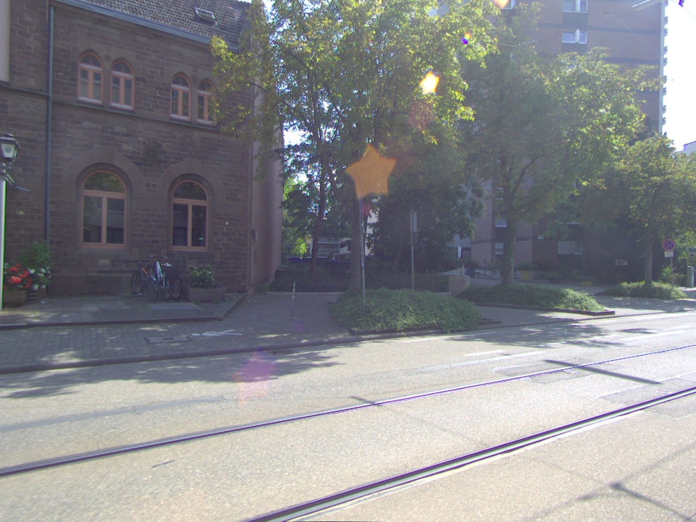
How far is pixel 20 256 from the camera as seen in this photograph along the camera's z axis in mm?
10151

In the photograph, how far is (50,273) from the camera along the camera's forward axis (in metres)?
11.6

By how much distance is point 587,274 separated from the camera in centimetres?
3463

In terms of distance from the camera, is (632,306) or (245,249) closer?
(245,249)

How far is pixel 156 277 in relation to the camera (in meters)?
12.2

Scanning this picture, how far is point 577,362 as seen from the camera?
6878mm

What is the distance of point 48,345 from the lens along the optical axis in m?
7.08

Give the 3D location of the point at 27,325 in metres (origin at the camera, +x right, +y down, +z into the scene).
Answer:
(-6.27, 1.21, 8.12)

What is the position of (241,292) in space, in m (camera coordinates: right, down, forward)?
(-3.56, 1.03, 14.14)

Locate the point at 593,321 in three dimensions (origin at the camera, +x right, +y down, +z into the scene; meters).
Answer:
(6.91, 1.64, 12.34)

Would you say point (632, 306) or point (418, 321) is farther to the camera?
point (632, 306)

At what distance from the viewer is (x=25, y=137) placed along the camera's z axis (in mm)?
10894

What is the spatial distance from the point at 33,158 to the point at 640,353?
1448 cm

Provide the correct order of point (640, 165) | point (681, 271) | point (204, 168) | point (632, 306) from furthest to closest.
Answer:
point (681, 271) → point (640, 165) → point (632, 306) → point (204, 168)

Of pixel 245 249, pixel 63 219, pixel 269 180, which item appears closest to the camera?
pixel 63 219

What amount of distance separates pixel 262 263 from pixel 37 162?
499 inches

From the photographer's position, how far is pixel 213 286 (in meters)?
12.2

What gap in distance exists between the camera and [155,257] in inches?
516

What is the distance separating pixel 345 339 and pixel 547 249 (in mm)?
37582

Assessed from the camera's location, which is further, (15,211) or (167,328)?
(15,211)

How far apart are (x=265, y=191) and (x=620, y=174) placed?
18.8m

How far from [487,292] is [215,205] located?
11.2m

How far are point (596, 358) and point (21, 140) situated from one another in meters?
13.9
